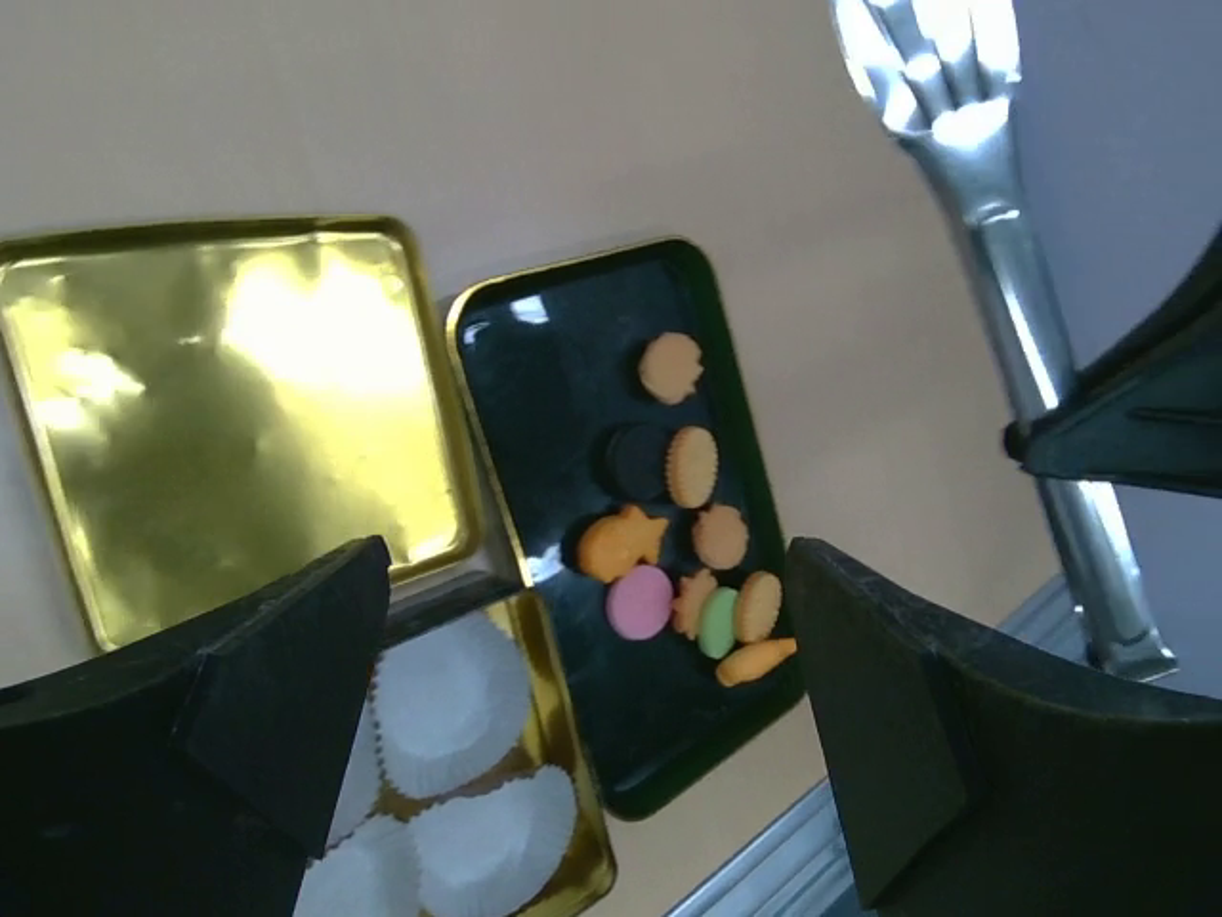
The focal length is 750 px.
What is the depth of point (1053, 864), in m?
0.064
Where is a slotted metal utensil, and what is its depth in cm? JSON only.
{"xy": [930, 62], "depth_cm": 21.4}
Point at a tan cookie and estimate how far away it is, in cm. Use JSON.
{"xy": [673, 371], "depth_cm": 44.3}
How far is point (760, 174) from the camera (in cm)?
50.7
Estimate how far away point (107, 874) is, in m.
0.069
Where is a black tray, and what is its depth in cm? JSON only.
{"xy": [548, 342], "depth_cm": 41.6}
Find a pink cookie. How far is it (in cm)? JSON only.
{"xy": [638, 600], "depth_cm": 43.8}
